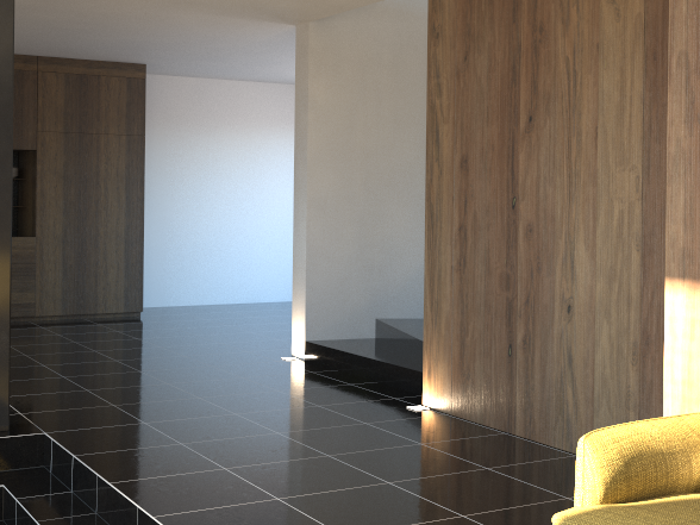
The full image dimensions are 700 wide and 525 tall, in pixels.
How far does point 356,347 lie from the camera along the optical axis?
8.16 metres

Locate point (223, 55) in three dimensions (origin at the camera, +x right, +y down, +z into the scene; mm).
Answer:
(-1256, -2052, 10341)

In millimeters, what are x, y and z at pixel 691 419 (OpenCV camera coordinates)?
(1001, 459, 3145)

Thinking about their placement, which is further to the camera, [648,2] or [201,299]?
[201,299]

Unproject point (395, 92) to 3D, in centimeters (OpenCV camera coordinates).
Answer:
(38, -139, 858)

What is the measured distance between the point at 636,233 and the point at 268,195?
27.0 ft

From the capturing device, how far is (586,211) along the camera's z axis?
17.6ft

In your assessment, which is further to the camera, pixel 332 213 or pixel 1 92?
pixel 332 213

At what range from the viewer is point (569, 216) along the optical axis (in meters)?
5.48

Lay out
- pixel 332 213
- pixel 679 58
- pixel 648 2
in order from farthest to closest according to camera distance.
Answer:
pixel 332 213
pixel 648 2
pixel 679 58

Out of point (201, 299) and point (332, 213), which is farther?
point (201, 299)

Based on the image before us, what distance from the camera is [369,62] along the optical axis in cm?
852

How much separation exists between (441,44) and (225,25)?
2.70 meters

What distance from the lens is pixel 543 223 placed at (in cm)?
565

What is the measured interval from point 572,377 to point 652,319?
65cm

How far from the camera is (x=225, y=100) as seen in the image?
12544 mm

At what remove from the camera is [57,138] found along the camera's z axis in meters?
10.7

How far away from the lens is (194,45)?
970 centimetres

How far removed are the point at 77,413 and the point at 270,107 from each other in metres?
7.16

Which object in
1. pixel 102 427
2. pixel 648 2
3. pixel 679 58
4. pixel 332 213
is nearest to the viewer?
pixel 679 58

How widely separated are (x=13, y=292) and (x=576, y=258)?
6858mm

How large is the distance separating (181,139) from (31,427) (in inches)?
269

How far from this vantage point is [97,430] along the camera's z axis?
5864 millimetres
